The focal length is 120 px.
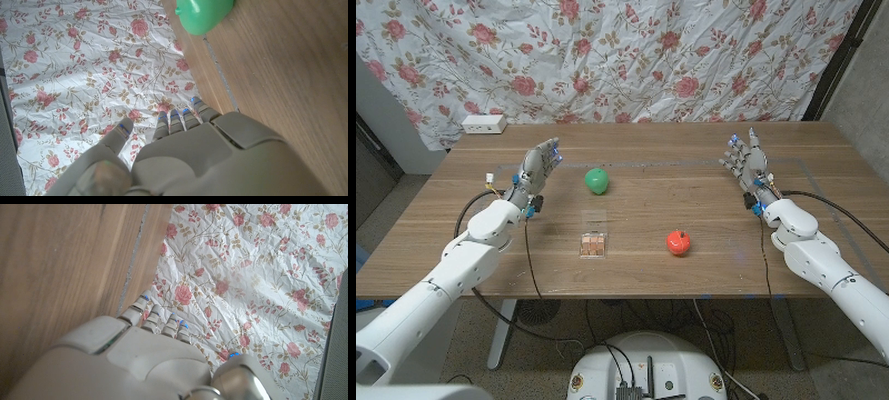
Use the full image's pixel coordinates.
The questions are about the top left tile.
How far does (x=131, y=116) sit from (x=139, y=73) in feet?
0.575

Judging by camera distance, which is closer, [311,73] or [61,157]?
[311,73]

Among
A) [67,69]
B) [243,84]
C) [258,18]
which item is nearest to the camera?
[258,18]

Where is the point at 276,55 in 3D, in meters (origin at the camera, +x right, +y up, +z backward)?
(0.118, 0.045, -0.146)

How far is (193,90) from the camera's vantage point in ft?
1.809

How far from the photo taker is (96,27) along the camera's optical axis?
0.598m

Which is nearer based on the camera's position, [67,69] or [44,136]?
[44,136]

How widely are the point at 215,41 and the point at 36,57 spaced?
828 millimetres

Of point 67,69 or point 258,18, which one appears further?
point 67,69

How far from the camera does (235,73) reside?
23.3 centimetres

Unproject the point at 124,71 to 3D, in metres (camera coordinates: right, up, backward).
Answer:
(-0.222, 0.109, -0.555)

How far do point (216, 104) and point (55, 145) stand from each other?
66.0 cm

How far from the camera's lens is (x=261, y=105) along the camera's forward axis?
198 mm

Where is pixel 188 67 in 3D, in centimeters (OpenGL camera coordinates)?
(6.6, 12.8, -56.7)

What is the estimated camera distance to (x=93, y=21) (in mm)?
603

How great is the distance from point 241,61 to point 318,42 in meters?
0.102

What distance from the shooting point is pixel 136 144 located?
485mm

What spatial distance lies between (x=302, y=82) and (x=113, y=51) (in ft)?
2.139

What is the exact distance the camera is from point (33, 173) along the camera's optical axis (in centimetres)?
49.1

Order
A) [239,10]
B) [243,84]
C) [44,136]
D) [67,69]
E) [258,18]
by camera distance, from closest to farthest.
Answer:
1. [258,18]
2. [239,10]
3. [243,84]
4. [44,136]
5. [67,69]

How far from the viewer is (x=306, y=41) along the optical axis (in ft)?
0.373

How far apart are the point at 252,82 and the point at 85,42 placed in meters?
0.717

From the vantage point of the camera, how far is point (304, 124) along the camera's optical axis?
142 millimetres
